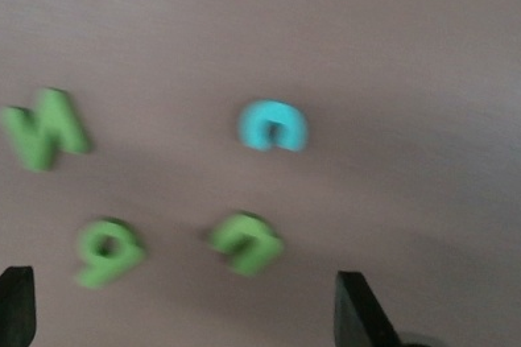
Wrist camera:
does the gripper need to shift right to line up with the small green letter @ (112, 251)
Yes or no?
No
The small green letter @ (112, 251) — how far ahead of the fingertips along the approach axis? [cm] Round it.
8 centimeters
